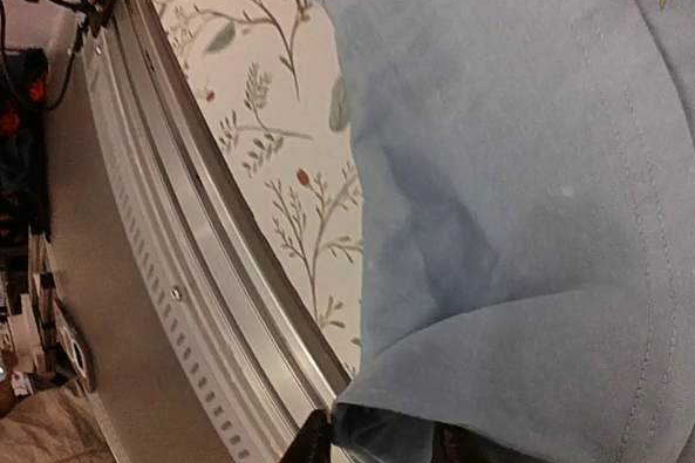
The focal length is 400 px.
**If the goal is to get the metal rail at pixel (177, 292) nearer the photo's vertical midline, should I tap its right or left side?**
left

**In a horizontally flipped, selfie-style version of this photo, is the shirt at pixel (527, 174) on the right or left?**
left

